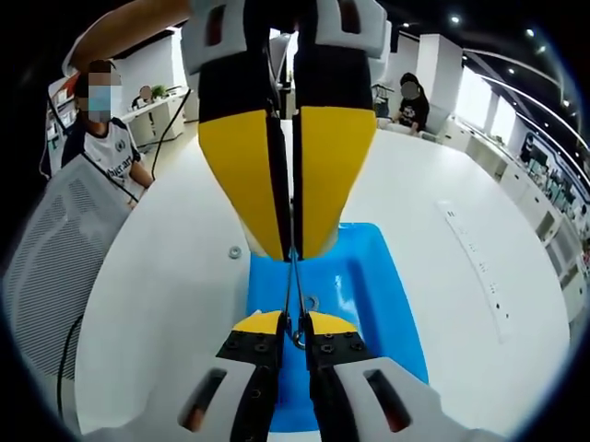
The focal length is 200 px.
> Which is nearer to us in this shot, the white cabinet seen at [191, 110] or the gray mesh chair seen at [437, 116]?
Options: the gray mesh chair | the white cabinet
the gray mesh chair
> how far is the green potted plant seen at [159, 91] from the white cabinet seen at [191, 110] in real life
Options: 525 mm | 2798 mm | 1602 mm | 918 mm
918 mm
